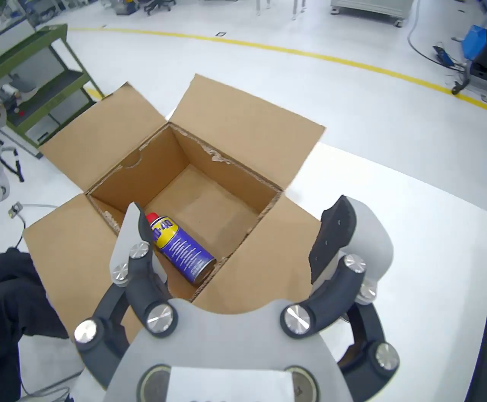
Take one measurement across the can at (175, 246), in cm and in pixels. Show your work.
True size ≈ 6.3 cm
Edge pixels: (166, 257), (187, 234)
Size in the image = √((187 − 166)² + (257 − 234)²) = 31 px
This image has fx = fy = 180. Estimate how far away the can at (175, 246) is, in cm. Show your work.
Distance from the camera = focal length × true size / size in the image = 180 × 6.3 / 31 = 36.6 cm
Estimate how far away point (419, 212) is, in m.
0.399
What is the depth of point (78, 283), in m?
0.273
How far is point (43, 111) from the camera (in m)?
1.138
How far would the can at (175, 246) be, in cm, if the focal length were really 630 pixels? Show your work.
Distance from the camera = focal length × true size / size in the image = 630 × 6.3 / 31 = 128.0 cm
